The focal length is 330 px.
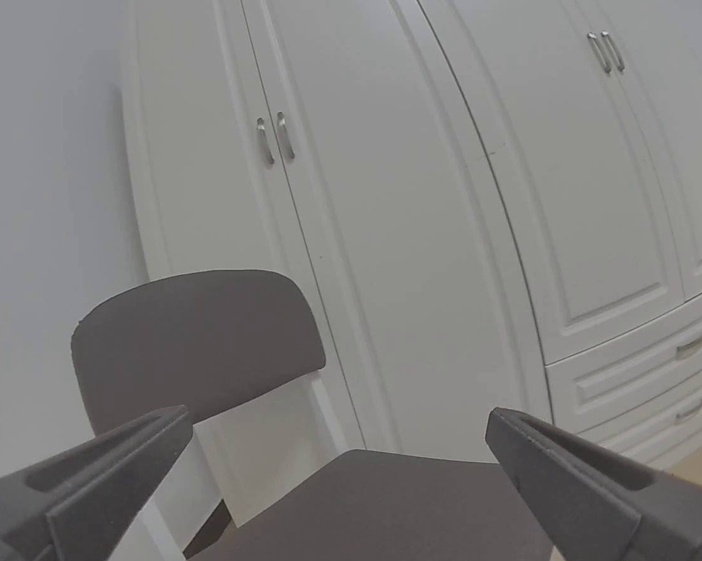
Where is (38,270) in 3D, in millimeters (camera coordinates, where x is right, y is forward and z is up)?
(-733, 576, 9)

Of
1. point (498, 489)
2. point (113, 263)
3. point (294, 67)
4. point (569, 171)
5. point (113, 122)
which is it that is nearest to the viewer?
point (498, 489)

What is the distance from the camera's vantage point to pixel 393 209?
62.3cm

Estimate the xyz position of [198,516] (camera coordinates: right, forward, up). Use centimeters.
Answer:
(-46.2, 84.2, -75.0)

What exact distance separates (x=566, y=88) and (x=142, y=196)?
3.298 feet

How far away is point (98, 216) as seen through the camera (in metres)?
0.80

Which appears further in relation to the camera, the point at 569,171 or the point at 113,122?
the point at 113,122

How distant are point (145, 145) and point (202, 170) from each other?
0.650 ft

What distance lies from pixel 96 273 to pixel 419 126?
91.3 centimetres

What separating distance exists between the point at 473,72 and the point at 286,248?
1.767 ft

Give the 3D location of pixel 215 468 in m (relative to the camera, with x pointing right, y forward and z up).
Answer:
(-0.321, 0.698, -0.461)

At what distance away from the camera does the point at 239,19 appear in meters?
0.63

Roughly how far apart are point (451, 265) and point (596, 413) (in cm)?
47.5

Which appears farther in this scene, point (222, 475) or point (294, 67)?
point (222, 475)

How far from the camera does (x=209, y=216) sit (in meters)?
0.67

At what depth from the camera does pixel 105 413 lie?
314 millimetres

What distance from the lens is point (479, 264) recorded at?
24.06 inches

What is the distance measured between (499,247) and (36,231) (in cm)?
105.1

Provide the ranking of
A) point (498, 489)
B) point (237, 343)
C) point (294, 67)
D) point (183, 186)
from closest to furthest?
point (498, 489), point (237, 343), point (294, 67), point (183, 186)

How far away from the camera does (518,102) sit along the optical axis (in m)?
0.58

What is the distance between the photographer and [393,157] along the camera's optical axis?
2.019 ft

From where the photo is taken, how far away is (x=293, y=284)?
1.927ft
